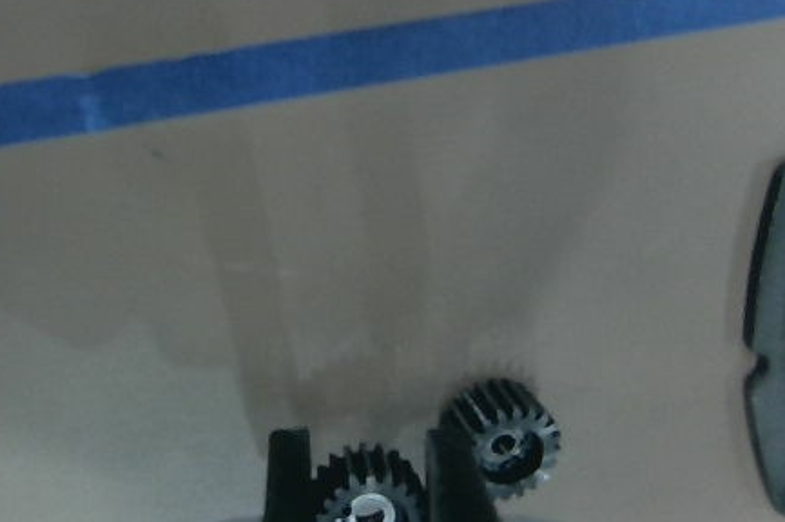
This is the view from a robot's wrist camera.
From where this photo was taken, how far away is the bearing gear at (x=372, y=495)? A rough figure will do. Spell it out.
fifteen centimetres
